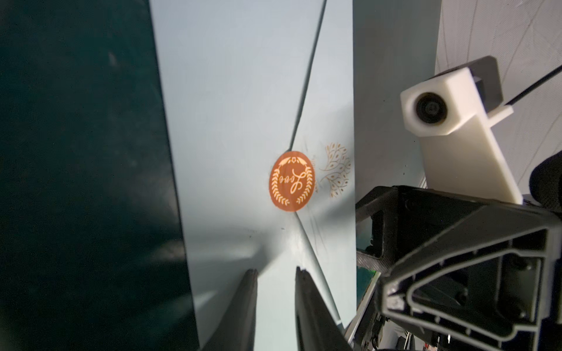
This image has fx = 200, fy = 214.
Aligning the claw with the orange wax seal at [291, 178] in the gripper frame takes 0.3 inches right and 1.6 inches up.
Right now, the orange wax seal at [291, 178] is 1.8 inches from the gripper tips.
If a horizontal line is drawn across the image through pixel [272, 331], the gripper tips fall above it.
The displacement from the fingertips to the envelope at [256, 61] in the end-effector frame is 0.3 inches left, 3.5 inches up and 0.9 inches forward.
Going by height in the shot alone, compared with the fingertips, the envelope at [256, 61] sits higher.
